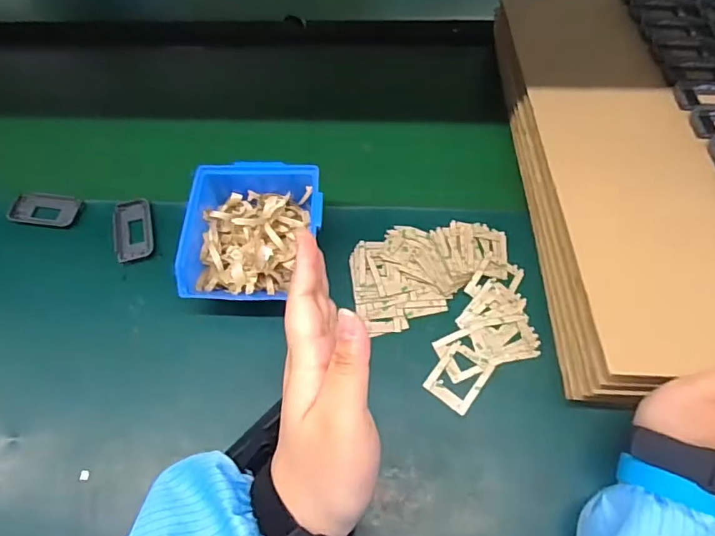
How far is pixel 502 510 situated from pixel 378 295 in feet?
0.64

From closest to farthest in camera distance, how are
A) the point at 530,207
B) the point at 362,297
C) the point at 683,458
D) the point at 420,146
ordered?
1. the point at 683,458
2. the point at 362,297
3. the point at 530,207
4. the point at 420,146

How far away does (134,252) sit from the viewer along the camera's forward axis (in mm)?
489

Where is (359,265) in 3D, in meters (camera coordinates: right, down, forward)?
(0.000, -0.004, 0.491)

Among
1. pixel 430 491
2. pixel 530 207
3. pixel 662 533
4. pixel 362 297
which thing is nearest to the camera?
pixel 662 533

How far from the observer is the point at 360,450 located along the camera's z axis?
0.837 ft

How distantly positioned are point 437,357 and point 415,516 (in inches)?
4.97

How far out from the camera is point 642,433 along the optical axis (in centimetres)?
36.9

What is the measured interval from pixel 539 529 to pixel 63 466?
0.37 m

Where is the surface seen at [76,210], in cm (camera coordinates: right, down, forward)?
(-30.2, -6.3, 51.4)

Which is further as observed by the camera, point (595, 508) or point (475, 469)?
point (475, 469)

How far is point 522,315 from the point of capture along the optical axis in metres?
0.47

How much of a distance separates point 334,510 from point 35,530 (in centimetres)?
28.5

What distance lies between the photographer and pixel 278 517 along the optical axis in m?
0.28

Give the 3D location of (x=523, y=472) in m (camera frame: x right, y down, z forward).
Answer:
(0.129, 0.159, 0.417)

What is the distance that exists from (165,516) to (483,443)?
0.25 m

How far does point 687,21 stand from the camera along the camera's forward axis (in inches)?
23.06

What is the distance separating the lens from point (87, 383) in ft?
1.39

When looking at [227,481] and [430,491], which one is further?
[430,491]

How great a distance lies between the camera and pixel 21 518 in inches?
15.44

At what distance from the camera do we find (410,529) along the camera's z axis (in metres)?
0.39

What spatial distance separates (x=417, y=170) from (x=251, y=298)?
0.25 meters

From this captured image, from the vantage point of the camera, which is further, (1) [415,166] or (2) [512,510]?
(1) [415,166]
